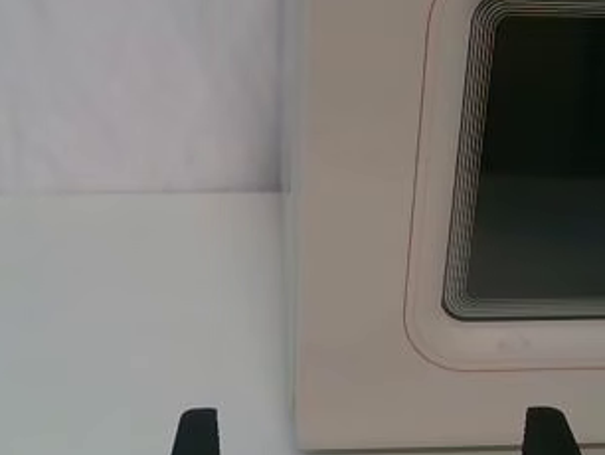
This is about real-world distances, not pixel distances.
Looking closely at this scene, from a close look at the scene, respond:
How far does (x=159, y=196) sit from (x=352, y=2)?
0.36 m

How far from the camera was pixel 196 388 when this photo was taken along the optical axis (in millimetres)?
404

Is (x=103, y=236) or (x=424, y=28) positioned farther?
(x=103, y=236)

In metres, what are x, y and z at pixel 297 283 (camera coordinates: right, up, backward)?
(-0.002, -0.020, -0.292)

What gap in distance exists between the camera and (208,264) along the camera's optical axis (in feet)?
1.65

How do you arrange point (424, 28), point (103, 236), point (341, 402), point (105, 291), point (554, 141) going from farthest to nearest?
point (103, 236) > point (105, 291) > point (341, 402) > point (554, 141) > point (424, 28)

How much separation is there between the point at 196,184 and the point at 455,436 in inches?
12.31

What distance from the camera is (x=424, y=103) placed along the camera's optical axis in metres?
0.26

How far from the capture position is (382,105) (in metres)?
0.26

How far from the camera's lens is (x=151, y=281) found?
48.4 cm

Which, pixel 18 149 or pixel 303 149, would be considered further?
pixel 18 149

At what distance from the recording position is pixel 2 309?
1.475ft

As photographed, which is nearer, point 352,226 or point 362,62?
point 362,62

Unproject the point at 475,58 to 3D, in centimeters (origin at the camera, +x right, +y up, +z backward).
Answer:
(5.6, 5.5, -25.1)

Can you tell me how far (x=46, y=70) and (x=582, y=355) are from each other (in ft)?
1.29

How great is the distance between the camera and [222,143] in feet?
1.87

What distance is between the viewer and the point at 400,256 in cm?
28.6

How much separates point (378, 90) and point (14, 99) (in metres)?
0.37

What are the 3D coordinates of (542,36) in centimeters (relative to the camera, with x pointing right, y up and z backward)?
(7.8, 6.2, -25.0)

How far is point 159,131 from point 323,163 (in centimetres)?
31.9

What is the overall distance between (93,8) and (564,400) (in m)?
0.38

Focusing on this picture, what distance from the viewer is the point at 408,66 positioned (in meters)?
0.25

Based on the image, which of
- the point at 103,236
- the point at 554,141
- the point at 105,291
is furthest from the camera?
the point at 103,236
